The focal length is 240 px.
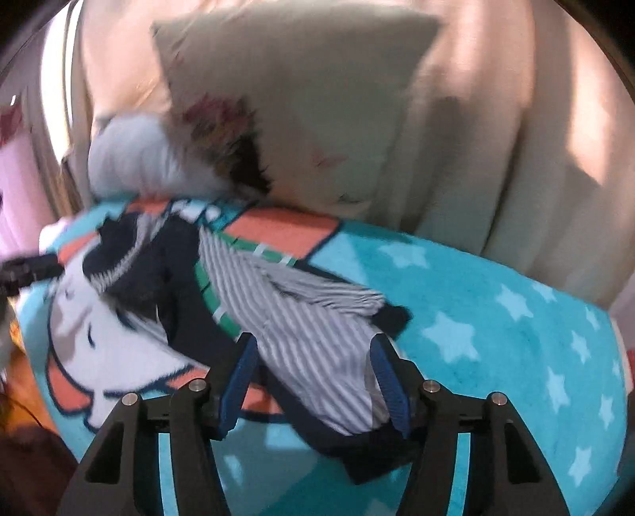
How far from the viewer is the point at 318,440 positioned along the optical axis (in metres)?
0.13

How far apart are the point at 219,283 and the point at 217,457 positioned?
0.488ft

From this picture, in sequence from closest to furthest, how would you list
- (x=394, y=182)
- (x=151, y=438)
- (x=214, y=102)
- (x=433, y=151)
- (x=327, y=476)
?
(x=151, y=438)
(x=327, y=476)
(x=214, y=102)
(x=433, y=151)
(x=394, y=182)

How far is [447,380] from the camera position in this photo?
0.16 meters

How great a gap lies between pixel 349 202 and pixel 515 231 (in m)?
0.23

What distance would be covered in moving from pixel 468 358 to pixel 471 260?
14.3 centimetres

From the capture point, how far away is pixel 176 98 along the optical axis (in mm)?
216

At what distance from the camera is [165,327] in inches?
7.47

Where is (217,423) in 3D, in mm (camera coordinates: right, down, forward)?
(-30, 47, 60)

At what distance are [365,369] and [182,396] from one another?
0.342 feet

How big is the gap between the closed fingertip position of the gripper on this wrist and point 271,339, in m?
0.05

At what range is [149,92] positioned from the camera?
0.32 metres

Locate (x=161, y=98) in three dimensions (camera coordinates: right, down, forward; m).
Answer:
(-0.299, -0.336, 0.318)

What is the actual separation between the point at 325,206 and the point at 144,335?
0.26 m

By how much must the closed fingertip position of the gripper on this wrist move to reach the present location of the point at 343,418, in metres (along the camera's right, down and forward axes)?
(0.016, 0.049, -0.008)

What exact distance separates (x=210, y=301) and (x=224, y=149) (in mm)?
181

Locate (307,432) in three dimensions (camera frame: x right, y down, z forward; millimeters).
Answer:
(-4, 105, 134)

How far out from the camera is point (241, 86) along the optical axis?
0.589ft

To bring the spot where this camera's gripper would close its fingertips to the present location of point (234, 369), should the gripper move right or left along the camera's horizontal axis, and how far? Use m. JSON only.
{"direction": "left", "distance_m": 0.031}

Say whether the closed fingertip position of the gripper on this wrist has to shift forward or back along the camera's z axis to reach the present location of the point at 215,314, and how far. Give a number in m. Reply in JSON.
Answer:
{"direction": "forward", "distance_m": 0.066}

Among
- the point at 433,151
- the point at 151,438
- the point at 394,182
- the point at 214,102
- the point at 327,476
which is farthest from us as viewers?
the point at 394,182

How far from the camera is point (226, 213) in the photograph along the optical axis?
328mm

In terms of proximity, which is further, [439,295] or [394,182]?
[394,182]

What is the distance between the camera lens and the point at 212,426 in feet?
0.20

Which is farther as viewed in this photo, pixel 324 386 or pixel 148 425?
pixel 324 386

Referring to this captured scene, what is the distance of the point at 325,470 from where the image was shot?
0.389 feet

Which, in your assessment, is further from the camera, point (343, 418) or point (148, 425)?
point (343, 418)
